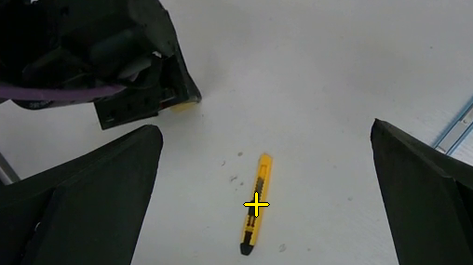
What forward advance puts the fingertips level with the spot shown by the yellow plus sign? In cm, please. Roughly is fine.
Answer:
7 centimetres
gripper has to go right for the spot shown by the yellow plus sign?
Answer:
no
